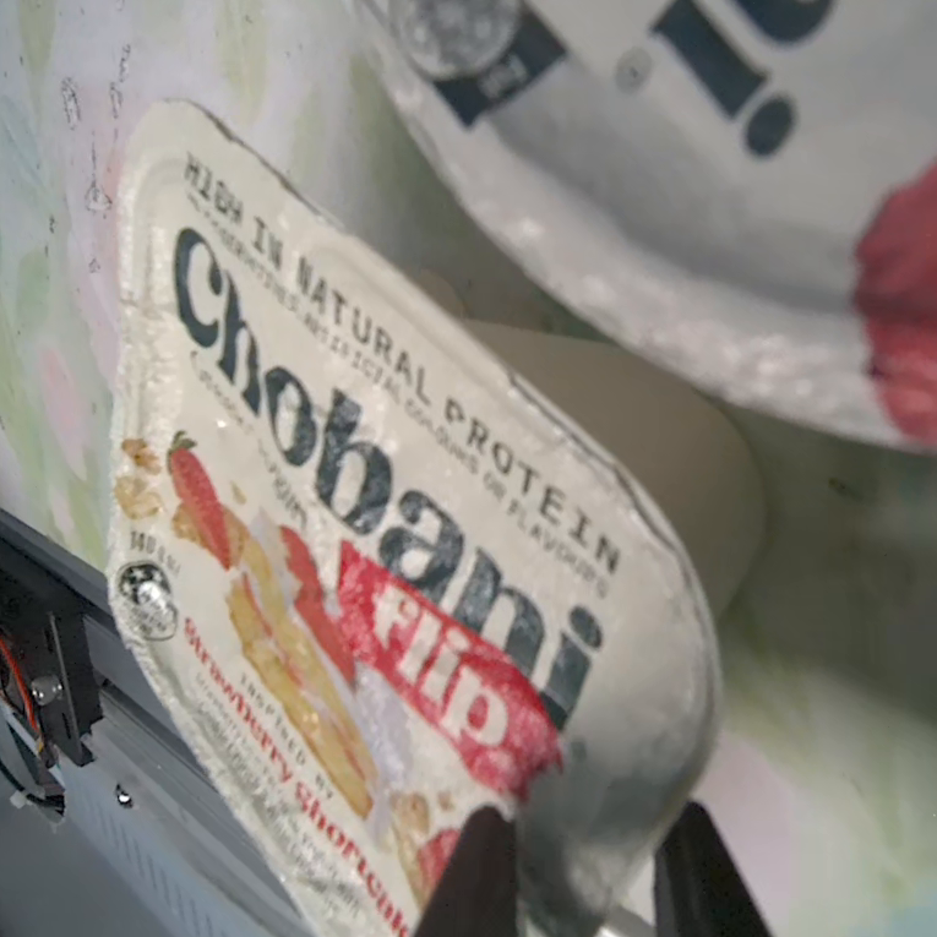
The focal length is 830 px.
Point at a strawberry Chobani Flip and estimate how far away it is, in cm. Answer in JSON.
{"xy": [410, 608], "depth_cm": 9.3}
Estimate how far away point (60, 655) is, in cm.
30.3
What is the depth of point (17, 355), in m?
0.297
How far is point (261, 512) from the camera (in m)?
0.114
